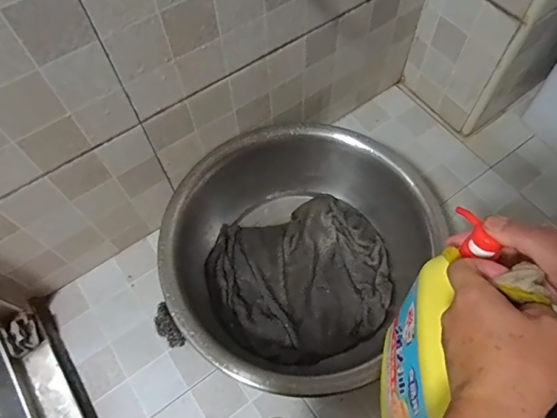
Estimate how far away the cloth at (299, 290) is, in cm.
80.0
